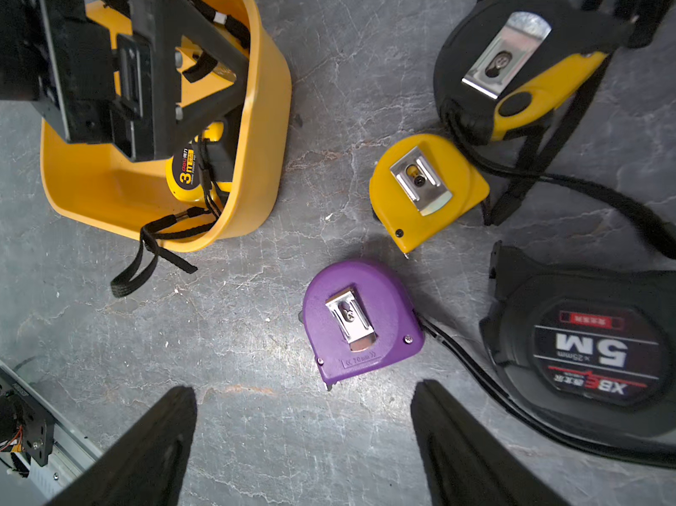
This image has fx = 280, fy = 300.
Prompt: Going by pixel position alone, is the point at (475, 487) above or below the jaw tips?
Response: Below.

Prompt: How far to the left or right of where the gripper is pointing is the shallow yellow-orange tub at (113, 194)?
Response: Left: 21.6 centimeters.

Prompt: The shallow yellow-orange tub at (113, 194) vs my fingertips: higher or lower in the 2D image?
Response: Higher.

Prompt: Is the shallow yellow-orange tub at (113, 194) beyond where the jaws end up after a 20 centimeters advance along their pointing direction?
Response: Yes.

